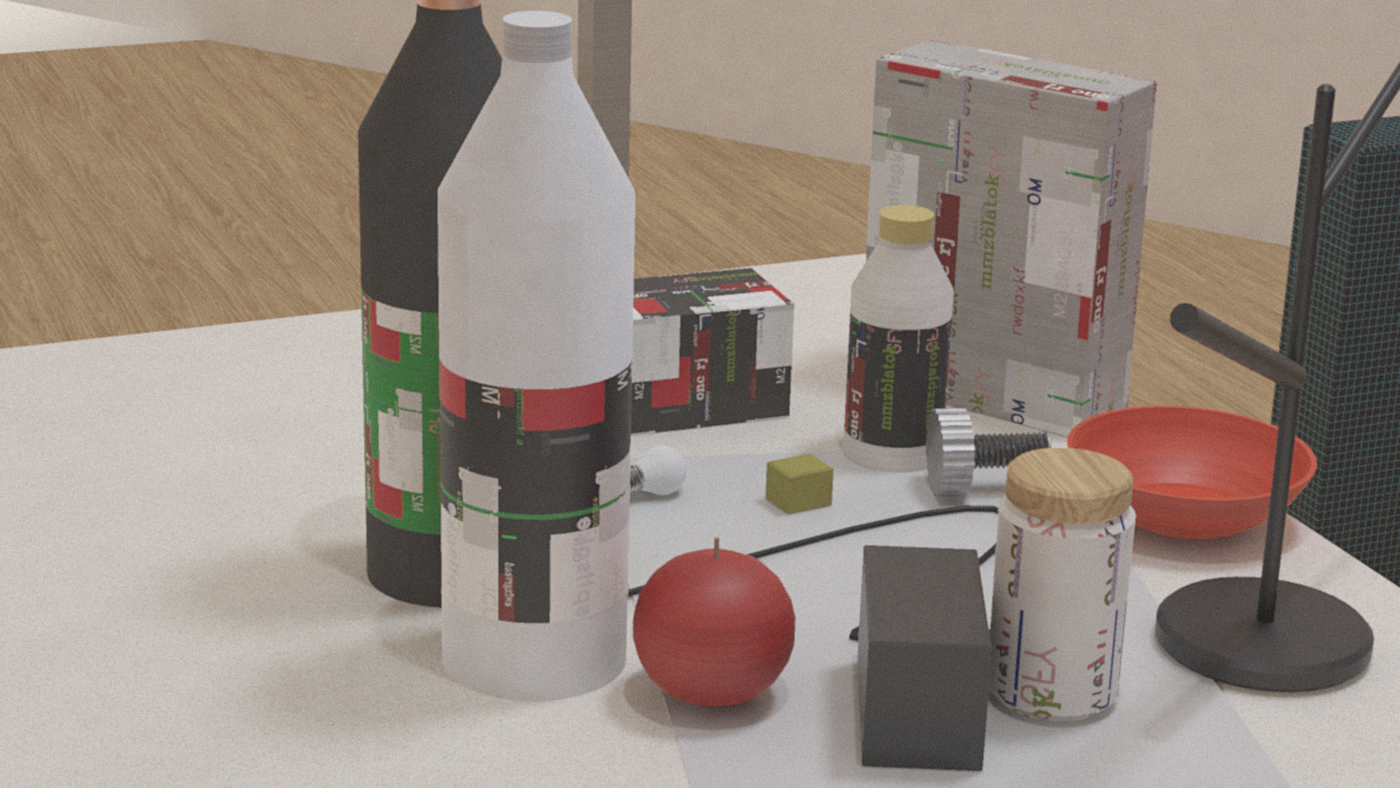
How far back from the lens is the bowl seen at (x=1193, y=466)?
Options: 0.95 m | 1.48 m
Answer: 1.48 m
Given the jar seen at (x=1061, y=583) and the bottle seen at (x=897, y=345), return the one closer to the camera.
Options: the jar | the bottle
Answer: the jar
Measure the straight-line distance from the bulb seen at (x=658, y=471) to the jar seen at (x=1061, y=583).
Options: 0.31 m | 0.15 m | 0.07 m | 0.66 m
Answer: 0.31 m
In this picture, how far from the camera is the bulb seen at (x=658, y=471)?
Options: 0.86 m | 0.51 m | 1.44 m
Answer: 1.44 m
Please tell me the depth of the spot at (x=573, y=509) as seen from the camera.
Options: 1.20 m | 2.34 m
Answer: 1.20 m
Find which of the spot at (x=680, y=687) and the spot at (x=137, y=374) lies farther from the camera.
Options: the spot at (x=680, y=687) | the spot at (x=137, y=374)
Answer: the spot at (x=137, y=374)
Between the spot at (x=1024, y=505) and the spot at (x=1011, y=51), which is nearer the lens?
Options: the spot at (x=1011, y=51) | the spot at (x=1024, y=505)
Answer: the spot at (x=1024, y=505)
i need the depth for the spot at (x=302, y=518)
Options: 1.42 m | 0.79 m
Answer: 1.42 m
